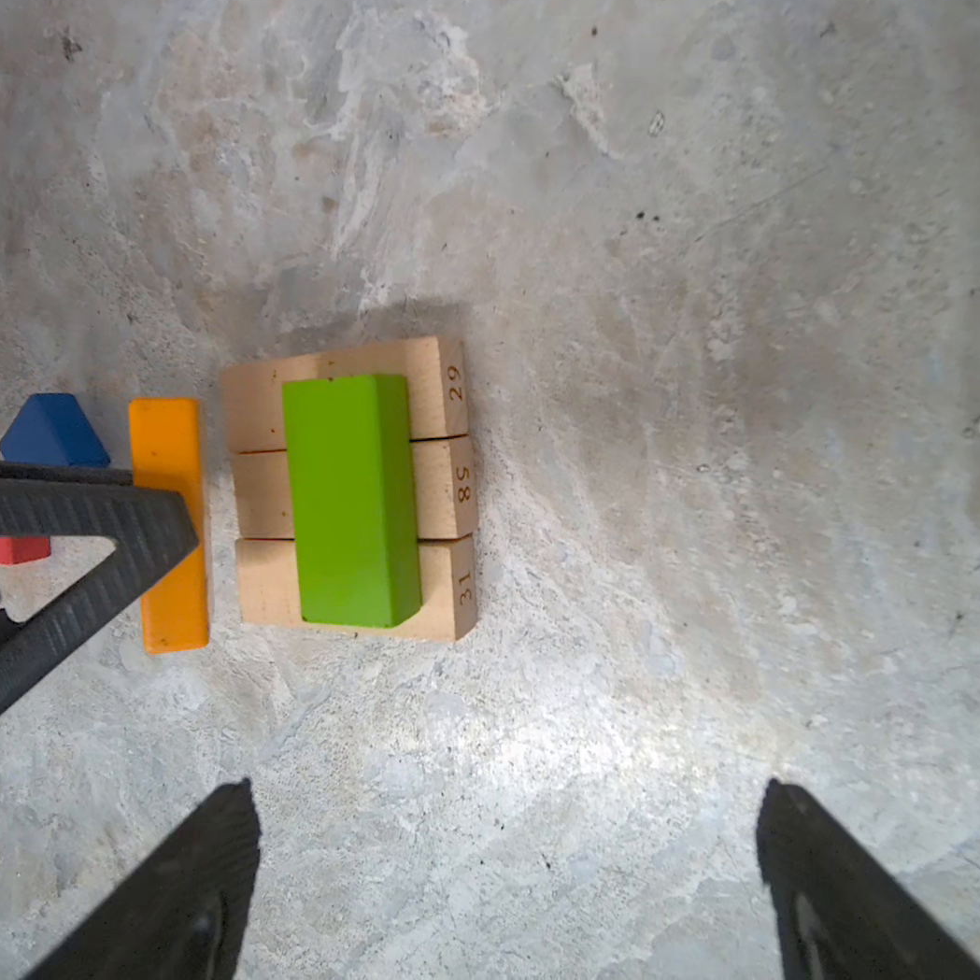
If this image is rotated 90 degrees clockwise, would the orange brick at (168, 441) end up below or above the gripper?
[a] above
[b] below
[a]
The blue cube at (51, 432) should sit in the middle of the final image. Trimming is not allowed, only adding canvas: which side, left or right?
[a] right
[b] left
[b]
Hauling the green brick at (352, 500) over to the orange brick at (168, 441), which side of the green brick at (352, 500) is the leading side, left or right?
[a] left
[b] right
[a]
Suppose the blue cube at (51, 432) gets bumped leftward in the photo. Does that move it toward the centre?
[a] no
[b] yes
[a]
